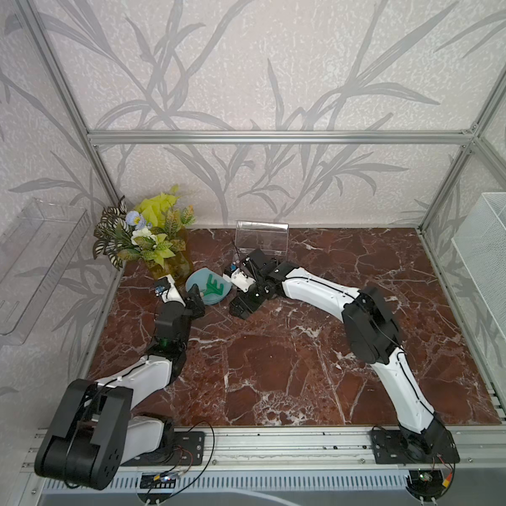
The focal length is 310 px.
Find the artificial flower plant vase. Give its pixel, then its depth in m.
(152, 231), 0.908 m
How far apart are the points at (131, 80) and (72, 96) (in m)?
0.17
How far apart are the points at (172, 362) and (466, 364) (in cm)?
81.0
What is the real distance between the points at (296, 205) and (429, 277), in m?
0.54
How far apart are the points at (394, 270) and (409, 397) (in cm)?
56.0
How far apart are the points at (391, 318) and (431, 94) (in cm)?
68.9
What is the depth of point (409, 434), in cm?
66.0
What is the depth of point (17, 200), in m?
0.72
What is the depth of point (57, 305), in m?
0.86
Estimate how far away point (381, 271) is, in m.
1.10
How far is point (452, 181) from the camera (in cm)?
107.3
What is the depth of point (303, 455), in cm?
74.4
